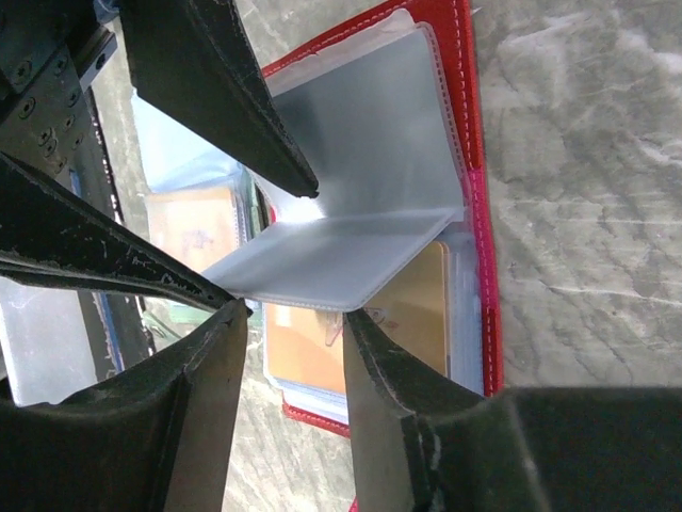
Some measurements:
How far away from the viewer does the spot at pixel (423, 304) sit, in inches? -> 5.7in
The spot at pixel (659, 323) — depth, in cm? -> 12.1cm
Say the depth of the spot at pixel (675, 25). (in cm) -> 11.1cm
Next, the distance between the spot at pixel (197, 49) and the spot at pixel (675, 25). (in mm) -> 116mm
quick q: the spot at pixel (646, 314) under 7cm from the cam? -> no
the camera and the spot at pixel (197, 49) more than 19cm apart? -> no
